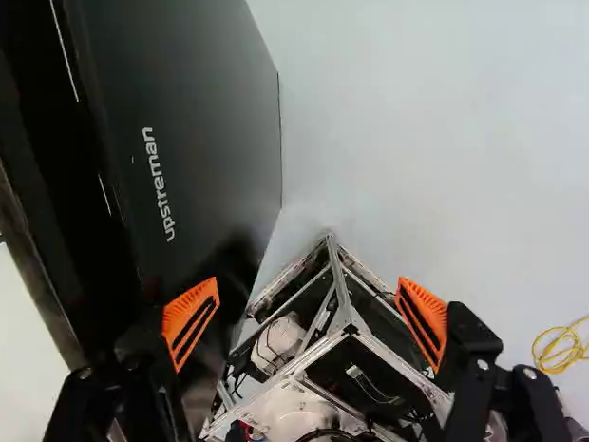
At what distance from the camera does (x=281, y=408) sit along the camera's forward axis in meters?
0.48

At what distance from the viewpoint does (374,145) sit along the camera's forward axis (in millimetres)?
815

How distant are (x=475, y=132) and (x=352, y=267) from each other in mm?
660

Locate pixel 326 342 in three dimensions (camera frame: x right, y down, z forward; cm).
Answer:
(6.4, 24.3, 44.0)

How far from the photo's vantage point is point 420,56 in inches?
28.79

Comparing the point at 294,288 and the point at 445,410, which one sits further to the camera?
the point at 294,288

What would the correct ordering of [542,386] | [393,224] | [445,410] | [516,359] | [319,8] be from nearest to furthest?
[542,386] < [445,410] < [319,8] < [393,224] < [516,359]

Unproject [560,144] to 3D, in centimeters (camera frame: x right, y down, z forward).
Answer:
(98.4, -28.7, 78.5)

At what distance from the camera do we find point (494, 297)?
0.98m

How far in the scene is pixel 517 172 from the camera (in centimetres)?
82.7

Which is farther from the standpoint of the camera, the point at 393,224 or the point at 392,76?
the point at 393,224

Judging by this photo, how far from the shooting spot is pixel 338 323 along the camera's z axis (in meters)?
0.44

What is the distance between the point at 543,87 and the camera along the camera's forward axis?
733 mm

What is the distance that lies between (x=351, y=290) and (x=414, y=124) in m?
0.61

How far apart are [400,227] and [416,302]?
0.84 metres

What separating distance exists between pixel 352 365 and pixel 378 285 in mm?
517

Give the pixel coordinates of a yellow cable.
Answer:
(560, 353)

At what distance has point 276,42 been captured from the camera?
745 mm
